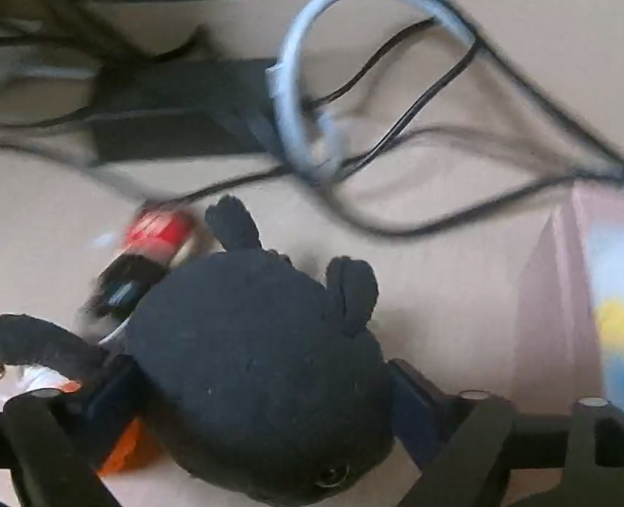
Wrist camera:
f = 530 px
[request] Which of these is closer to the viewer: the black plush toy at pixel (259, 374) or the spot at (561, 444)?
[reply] the spot at (561, 444)
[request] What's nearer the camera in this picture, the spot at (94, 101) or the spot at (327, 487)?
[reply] the spot at (327, 487)
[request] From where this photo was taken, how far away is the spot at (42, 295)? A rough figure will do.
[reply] about 22 cm
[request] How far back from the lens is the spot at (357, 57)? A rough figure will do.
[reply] about 28 cm
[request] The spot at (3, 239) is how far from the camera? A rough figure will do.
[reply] about 23 cm
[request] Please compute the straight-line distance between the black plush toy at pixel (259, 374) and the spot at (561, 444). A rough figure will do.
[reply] about 6 cm
